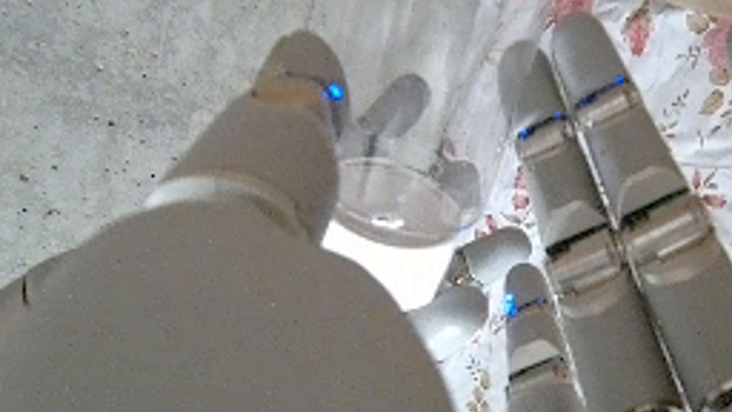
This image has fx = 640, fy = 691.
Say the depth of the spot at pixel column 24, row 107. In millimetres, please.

716 mm

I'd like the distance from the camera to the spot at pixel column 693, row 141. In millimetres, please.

560 mm

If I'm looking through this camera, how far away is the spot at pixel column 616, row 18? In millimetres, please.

646 mm

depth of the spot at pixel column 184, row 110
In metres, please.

0.789 m

